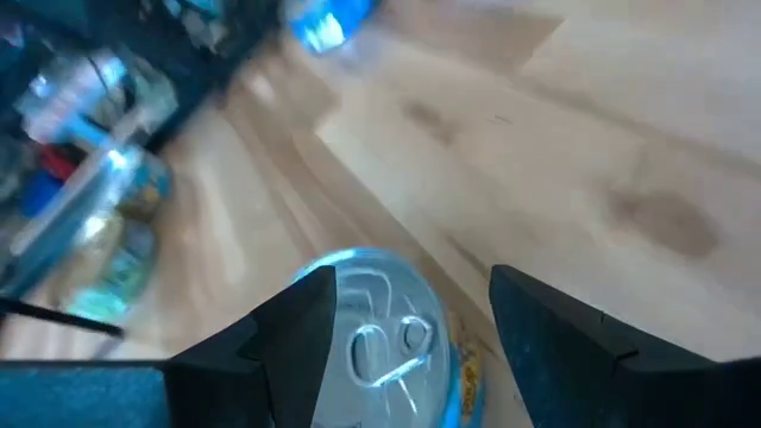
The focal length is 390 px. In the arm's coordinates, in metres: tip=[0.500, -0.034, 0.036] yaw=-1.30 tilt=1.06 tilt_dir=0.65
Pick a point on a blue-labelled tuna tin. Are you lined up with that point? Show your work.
Blue-labelled tuna tin: at (402, 381)
Spot straight below the gripper: (450, 307)
Error right in the image ≈ -0.021 m
Error up in the image ≈ -0.019 m
Image right, in the arm's axes = (cos(yaw), sin(yaw)) = (cos(-1.30), sin(-1.30)) = (0.267, -0.964)
Image up, in the arm's axes = (-sin(yaw), cos(yaw)) = (0.964, 0.267)
Move = error right · image right + error up · image up = -0.021 · (0.267, -0.964) + (-0.019) · (0.964, 0.267) = (-0.024, 0.015) m
Target = tip + move = (0.500, -0.034) + (-0.024, 0.015) = (0.476, -0.019) m
Length of the move = √((-0.024)² + 0.015²) = 0.028 m
Lined up (within 0.02 m)? 0.028 ≥ 0.02, so no
